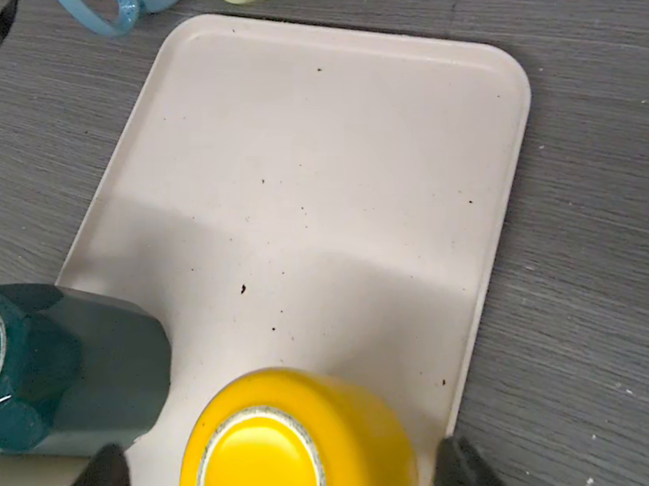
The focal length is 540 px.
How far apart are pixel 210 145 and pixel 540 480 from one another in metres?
0.263

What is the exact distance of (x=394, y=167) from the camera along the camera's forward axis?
0.328 m

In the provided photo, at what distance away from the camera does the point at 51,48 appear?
0.457 m

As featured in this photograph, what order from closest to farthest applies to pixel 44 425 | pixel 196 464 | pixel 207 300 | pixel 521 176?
pixel 196 464 → pixel 44 425 → pixel 521 176 → pixel 207 300

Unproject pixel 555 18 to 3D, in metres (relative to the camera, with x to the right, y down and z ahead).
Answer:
(0.139, -0.129, 0.322)

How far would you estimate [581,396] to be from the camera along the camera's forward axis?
276mm

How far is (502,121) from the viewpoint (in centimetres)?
31.4

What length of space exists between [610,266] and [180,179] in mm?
265

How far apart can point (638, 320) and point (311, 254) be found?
168 mm

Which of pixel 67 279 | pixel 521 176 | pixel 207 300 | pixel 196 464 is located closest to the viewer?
pixel 196 464

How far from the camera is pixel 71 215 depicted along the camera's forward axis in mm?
400

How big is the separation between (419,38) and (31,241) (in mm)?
319

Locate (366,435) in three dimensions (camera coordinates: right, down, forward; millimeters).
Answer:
(14, 66, 218)

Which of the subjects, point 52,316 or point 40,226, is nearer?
point 52,316

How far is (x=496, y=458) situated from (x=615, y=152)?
0.520ft

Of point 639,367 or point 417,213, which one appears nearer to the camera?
point 639,367

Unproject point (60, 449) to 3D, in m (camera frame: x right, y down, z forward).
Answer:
(-0.138, 0.098, 0.289)

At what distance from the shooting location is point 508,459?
279 millimetres

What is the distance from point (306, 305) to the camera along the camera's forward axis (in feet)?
1.067

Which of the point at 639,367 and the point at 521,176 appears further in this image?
the point at 521,176

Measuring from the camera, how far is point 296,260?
333 mm

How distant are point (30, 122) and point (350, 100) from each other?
0.287m

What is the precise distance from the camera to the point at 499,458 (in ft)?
0.919
